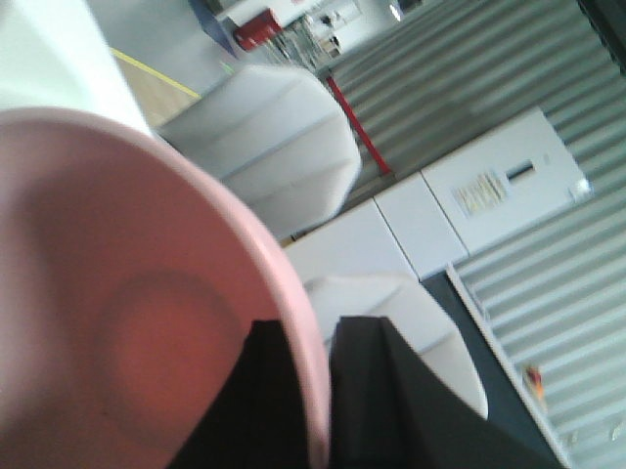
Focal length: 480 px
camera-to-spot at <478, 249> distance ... 279.5 cm
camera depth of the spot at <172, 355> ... 15.2 cm
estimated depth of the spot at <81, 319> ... 15.5 cm
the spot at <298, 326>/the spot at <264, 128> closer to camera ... the spot at <298, 326>
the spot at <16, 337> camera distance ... 14.5 cm
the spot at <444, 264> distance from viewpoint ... 283.6 cm
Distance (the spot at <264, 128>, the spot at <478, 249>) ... 182.6 cm
